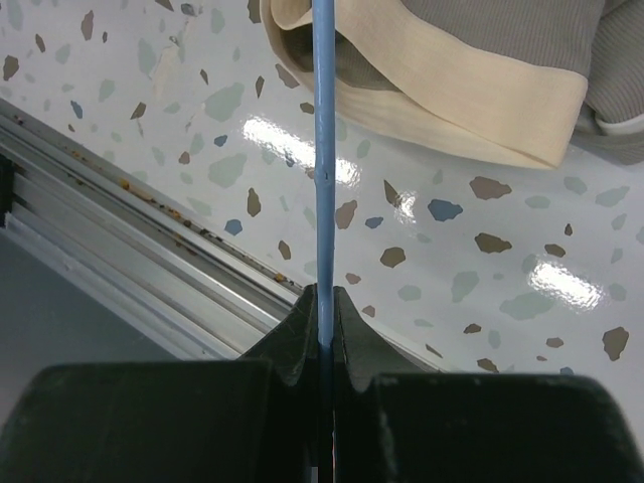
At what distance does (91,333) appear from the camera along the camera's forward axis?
37.5 centimetres

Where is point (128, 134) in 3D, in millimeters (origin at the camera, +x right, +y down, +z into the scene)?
(-154, -87, 300)

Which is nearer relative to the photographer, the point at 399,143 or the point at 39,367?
the point at 399,143

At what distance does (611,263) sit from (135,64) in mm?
326

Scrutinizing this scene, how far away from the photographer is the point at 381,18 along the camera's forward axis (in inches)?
6.74

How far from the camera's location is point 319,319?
0.10 metres

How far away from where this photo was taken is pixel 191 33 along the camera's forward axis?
10.13 inches

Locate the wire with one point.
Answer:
(324, 151)

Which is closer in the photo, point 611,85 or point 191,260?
point 611,85

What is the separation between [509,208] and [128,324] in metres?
0.32

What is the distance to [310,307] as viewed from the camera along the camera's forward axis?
118mm

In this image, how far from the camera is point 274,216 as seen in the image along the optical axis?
26.9 cm

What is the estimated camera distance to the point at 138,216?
1.043 ft

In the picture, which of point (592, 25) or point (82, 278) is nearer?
point (592, 25)

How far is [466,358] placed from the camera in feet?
0.80

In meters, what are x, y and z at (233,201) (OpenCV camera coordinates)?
(-0.068, -0.032, 0.278)

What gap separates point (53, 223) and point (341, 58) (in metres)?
0.32

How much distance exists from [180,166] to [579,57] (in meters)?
0.25
